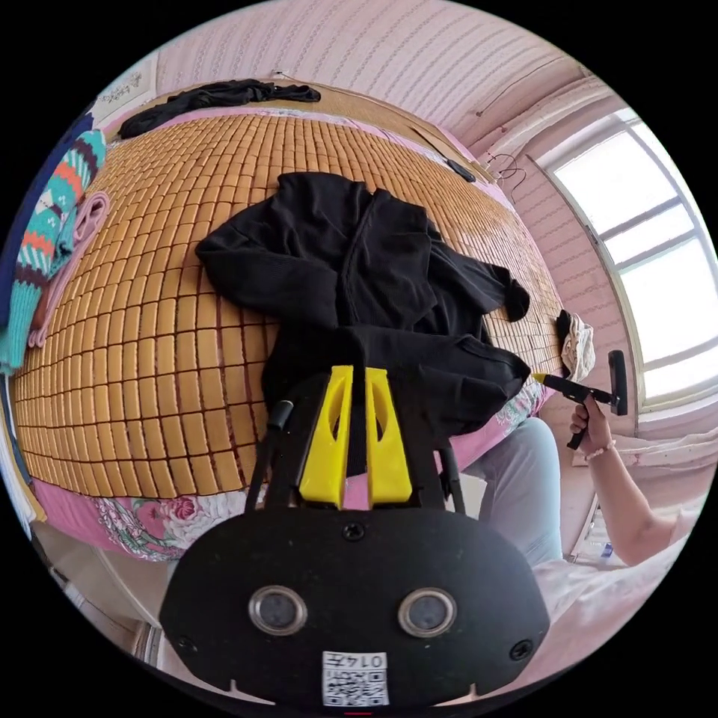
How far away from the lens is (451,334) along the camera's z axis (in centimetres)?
31.4

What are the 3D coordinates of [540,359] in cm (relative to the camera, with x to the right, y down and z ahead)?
(54.0, -2.0, 49.5)

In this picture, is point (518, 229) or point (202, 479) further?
point (518, 229)

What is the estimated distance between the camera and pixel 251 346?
20.4cm

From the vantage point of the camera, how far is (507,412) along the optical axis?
372mm

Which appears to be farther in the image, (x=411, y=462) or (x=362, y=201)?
(x=362, y=201)

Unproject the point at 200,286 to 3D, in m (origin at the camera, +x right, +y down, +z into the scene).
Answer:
(-0.181, -0.089, 0.185)

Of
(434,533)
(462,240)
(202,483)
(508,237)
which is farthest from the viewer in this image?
(508,237)

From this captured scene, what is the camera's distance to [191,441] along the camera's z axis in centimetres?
15.7

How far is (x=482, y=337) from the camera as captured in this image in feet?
1.17

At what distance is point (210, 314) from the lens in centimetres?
18.7

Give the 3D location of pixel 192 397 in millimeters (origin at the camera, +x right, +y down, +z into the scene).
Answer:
(-167, 31, 166)

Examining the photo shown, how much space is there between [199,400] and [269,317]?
0.12 meters

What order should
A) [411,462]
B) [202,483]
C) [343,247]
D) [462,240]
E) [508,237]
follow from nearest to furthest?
[411,462] → [202,483] → [343,247] → [462,240] → [508,237]

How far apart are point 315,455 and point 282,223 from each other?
0.898 ft

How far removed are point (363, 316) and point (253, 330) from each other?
12.7cm

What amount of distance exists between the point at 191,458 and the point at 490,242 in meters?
0.86

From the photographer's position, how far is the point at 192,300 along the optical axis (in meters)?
0.18

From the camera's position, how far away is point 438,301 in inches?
12.21

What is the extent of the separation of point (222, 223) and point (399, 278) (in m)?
0.26

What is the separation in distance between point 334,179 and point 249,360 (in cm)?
34.2

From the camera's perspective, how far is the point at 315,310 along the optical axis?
0.20 m

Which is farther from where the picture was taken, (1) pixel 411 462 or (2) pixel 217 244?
(2) pixel 217 244
